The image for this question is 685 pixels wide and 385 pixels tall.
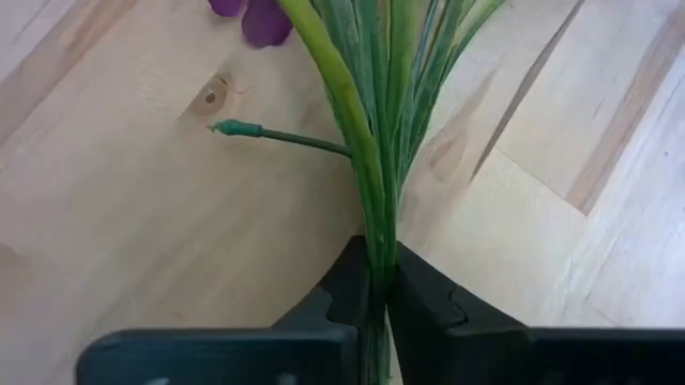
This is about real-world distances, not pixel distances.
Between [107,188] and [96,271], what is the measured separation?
26 millimetres

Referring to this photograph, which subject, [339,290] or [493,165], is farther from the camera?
[493,165]

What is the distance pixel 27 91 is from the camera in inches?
4.29

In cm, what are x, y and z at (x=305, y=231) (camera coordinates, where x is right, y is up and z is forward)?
(-1.4, -1.2, 11.9)

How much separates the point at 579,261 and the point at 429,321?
107mm

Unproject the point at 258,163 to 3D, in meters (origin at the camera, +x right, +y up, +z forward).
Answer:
(-0.030, 0.011, 0.119)

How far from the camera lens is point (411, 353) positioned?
2.87 inches

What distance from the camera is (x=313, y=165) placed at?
0.122 m

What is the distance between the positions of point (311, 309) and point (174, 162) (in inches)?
3.09

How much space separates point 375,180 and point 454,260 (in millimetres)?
56

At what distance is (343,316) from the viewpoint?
0.061 m

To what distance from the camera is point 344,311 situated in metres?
0.063

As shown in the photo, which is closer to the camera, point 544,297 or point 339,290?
point 339,290

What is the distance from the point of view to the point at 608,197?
0.460 feet

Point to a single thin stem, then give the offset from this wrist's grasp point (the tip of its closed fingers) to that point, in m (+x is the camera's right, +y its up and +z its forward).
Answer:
(285, 136), offset (-0.031, 0.040, 0.010)

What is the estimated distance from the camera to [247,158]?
0.389 ft

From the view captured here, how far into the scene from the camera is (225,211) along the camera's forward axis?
116 millimetres
